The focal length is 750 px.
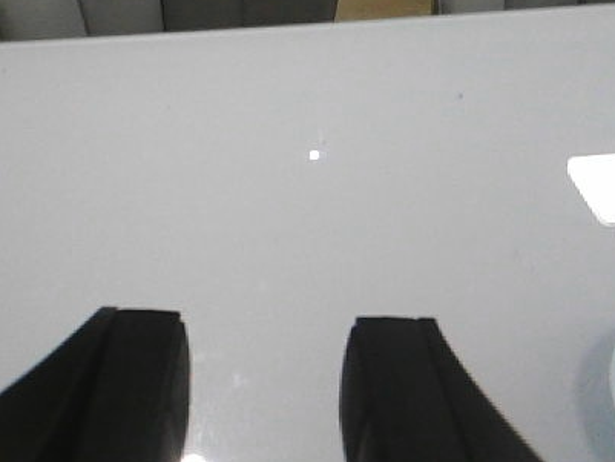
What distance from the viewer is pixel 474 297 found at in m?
0.569

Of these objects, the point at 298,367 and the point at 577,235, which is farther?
the point at 577,235

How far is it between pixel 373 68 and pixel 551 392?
1.390ft

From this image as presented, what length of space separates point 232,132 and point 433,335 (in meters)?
0.628

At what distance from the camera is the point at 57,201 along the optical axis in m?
0.649

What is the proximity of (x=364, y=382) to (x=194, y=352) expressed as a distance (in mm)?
442

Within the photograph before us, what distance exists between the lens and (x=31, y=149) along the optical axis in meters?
0.706

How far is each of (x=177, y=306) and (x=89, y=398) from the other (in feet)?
1.558

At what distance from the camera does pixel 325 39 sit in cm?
86.4

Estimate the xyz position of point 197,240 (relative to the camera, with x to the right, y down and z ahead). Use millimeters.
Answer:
(-91, 8, 613)

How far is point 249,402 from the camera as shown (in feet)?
1.632

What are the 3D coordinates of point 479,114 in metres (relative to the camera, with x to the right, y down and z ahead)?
(0.169, -0.115, 0.748)

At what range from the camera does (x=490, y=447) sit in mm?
87

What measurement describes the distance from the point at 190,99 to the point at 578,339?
0.440 metres

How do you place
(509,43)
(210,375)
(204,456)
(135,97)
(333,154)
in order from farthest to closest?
(509,43) > (135,97) > (333,154) > (210,375) > (204,456)

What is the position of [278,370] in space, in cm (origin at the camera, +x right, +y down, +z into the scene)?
(-2.0, 9.5, 51.7)

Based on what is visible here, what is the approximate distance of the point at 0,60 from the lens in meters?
0.828

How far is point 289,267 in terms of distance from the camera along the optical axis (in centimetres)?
59.0

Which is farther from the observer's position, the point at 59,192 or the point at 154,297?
the point at 59,192

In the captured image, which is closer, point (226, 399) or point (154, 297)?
point (226, 399)

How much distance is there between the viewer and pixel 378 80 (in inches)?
31.28

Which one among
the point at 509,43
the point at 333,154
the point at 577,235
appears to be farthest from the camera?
the point at 509,43

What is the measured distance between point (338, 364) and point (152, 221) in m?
0.210
